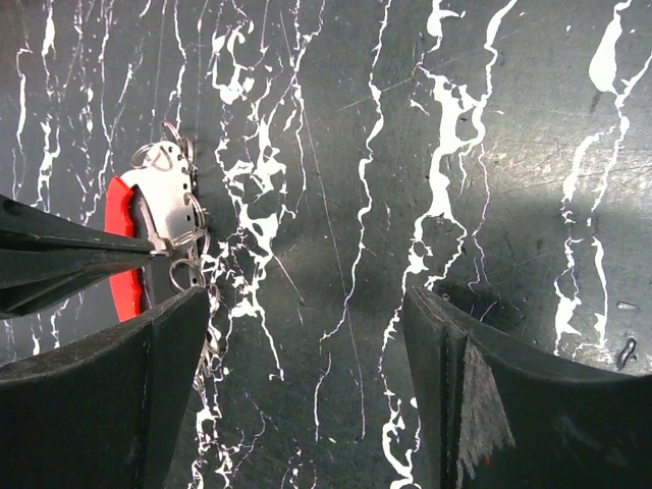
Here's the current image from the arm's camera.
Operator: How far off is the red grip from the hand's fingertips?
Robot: 0.188 m.
